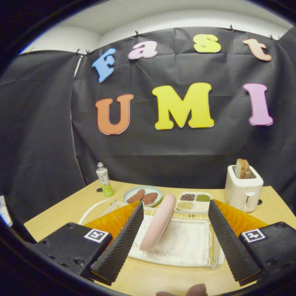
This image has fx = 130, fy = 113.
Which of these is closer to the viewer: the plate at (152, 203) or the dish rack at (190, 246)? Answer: The dish rack is nearer the lens.
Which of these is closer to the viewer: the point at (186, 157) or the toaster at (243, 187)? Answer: The toaster at (243, 187) is nearer the lens.
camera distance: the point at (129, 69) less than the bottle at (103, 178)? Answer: nope
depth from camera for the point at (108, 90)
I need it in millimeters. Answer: Around 842 millimeters.
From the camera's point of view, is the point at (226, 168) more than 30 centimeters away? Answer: yep
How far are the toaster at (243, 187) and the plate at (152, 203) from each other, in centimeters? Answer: Approximately 39.8 centimeters.
